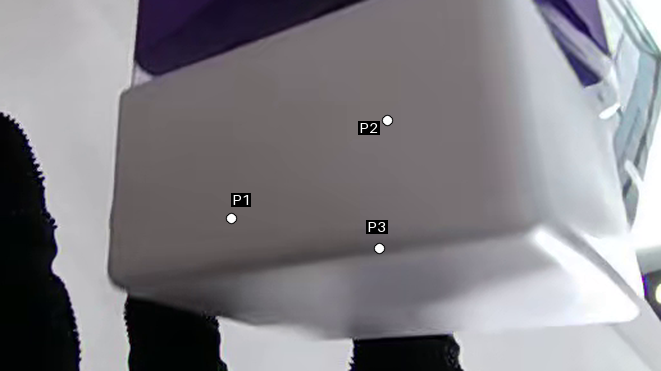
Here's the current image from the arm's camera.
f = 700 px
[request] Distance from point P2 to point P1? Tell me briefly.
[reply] Roughly 2.2 cm.
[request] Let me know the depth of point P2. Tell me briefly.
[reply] It's 8.0 cm away.
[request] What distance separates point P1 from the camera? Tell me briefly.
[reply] About 8.6 cm.
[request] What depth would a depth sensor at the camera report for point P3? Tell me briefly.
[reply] Looks like 7.8 cm.
